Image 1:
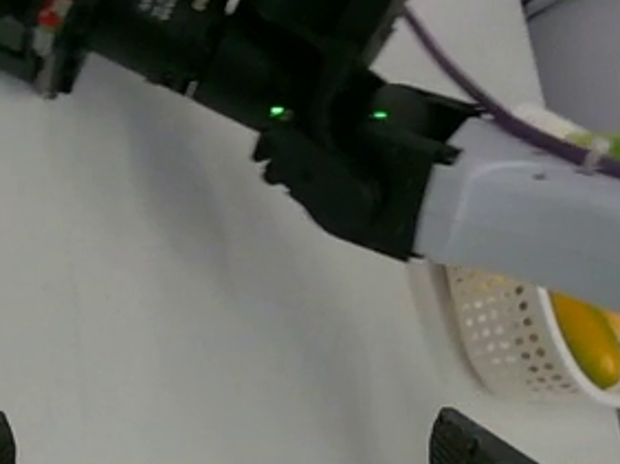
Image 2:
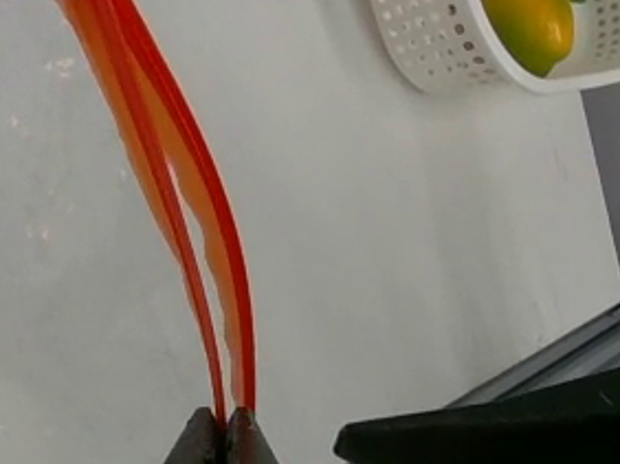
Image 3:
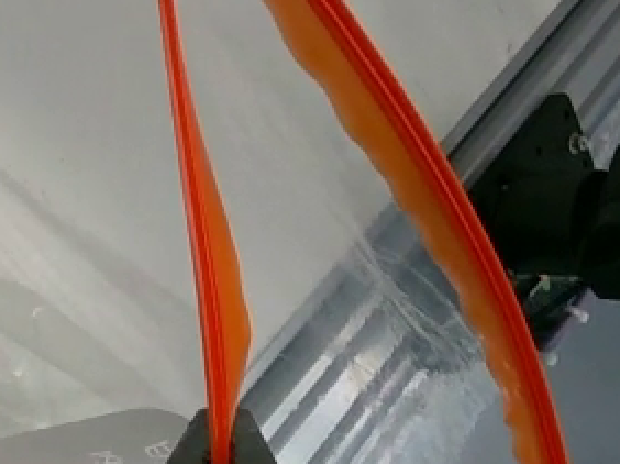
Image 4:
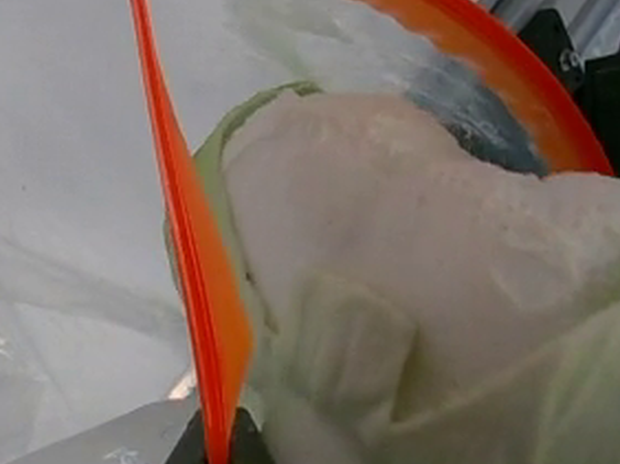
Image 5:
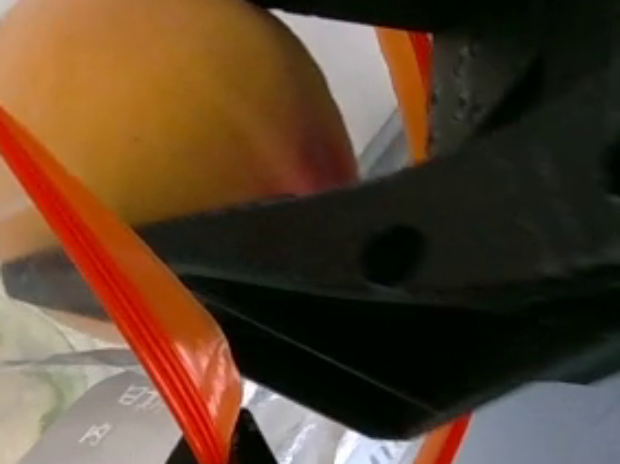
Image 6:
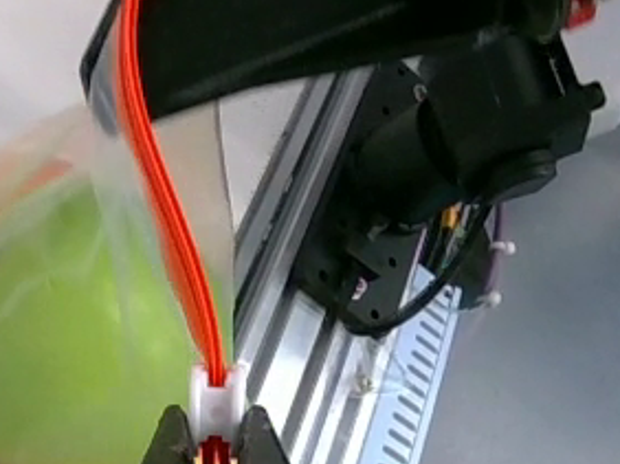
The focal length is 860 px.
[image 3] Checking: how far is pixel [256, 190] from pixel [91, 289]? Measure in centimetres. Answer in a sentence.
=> The vector from pixel [256, 190] to pixel [91, 289] has a length of 10.3 centimeters.
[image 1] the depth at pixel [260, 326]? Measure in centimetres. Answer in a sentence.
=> As far as I can tell, pixel [260, 326] is 50.1 centimeters from the camera.
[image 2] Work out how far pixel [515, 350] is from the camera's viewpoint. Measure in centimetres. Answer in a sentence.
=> The distance between the lens and pixel [515, 350] is 64.5 centimeters.
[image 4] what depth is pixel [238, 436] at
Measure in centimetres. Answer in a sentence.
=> As far as I can tell, pixel [238, 436] is 12.7 centimeters from the camera.
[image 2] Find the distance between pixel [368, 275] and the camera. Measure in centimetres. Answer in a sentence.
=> Pixel [368, 275] lies at roughly 53.5 centimeters from the camera.
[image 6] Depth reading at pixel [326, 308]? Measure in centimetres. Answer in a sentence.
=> Pixel [326, 308] appears at a camera distance of 48.2 centimeters.
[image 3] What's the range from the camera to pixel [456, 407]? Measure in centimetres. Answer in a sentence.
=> The estimated depth of pixel [456, 407] from the camera is 53.4 centimeters.
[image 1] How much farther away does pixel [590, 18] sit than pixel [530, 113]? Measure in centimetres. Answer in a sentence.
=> The additional distance from the camera to pixel [590, 18], beyond pixel [530, 113], is 32.6 centimeters.
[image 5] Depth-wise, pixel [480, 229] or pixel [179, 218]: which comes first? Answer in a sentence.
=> Between pixel [480, 229] and pixel [179, 218], the one more in the foreground is pixel [480, 229].
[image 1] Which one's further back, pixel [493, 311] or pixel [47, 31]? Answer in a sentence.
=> Looking at pixel [493, 311] and pixel [47, 31], the one further back is pixel [493, 311].
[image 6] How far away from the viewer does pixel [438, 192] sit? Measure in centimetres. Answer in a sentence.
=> The depth of pixel [438, 192] is 48.7 centimeters.
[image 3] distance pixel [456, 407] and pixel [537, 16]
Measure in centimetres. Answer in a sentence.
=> As the crow flies, pixel [456, 407] to pixel [537, 16] is 26.1 centimeters.
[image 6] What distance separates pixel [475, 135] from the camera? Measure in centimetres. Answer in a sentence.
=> The distance from the camera to pixel [475, 135] is 43.3 centimeters.
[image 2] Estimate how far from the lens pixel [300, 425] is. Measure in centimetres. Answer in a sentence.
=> Seen from the camera, pixel [300, 425] lies at a depth of 47.2 centimeters.
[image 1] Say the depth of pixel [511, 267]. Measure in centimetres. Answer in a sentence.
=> As far as I can tell, pixel [511, 267] is 39.3 centimeters from the camera.
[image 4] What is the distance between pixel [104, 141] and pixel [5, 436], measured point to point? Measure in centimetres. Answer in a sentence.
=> Going straight from pixel [104, 141] to pixel [5, 436] covers 13.2 centimeters.
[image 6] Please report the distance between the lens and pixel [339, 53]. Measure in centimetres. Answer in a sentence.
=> Pixel [339, 53] is at a depth of 17.6 centimeters.
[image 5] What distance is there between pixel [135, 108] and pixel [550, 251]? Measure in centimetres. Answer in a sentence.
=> The distance separating pixel [135, 108] and pixel [550, 251] is roughly 8.6 centimeters.
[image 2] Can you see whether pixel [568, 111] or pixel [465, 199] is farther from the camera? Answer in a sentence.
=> Seen from the camera, of pixel [568, 111] and pixel [465, 199] the further one is pixel [568, 111].
